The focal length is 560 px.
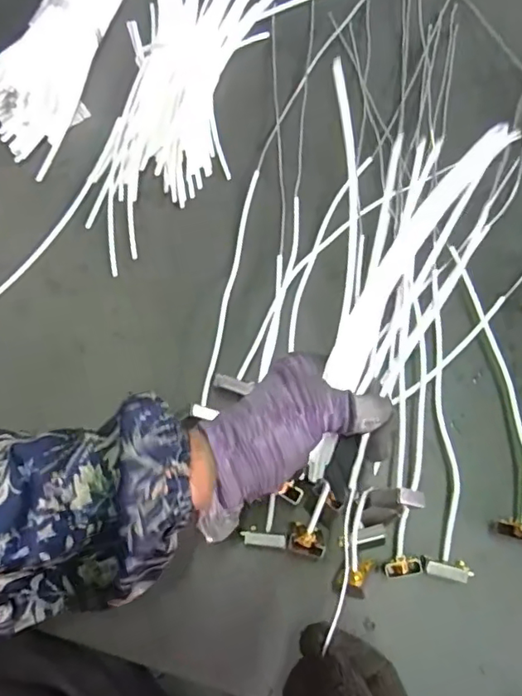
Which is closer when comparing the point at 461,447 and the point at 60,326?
the point at 461,447

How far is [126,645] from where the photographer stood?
17.33 inches

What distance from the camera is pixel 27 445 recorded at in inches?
12.79

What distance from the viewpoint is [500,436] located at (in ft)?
1.48

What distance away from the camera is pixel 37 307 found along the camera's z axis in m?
0.55

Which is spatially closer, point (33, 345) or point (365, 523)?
point (365, 523)

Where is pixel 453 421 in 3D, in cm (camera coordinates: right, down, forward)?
(16.6, 6.3, 46.7)

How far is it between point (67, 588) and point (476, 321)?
37.3cm

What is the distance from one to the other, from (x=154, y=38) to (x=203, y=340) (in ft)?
1.06

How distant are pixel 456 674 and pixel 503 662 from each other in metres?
0.04

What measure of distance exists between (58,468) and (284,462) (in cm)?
12.7

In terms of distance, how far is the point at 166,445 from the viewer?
0.33 m

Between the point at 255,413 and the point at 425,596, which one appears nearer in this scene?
the point at 255,413

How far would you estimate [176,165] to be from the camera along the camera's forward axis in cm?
55.6

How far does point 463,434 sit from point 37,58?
558mm

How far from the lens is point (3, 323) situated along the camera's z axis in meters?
0.56

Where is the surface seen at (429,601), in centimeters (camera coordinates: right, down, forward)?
(13.4, 20.1, 42.7)

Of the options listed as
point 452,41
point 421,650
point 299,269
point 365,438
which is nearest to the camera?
point 365,438

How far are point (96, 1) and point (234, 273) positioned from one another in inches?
13.71

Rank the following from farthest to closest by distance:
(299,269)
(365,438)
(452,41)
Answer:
(452,41), (299,269), (365,438)

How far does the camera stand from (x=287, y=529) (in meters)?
0.44

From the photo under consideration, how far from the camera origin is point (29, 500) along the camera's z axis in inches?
11.98

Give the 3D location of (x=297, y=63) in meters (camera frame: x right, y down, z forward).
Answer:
(0.041, -0.305, 0.603)
